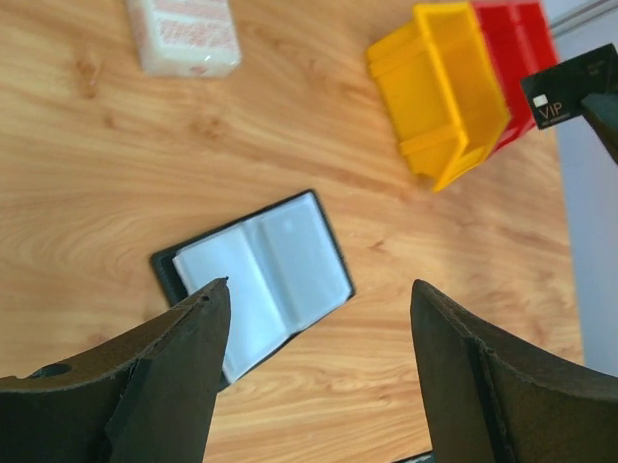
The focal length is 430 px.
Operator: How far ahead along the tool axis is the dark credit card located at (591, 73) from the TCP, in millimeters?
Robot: around 277 millimeters
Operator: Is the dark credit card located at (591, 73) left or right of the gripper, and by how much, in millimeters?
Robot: right by 241 millimeters
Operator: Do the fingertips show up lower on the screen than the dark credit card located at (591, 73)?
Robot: yes
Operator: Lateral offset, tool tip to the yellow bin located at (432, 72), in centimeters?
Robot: right by 11 centimeters
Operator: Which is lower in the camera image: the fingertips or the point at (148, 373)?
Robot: the point at (148, 373)
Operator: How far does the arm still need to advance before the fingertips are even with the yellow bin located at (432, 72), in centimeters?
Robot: around 31 centimeters
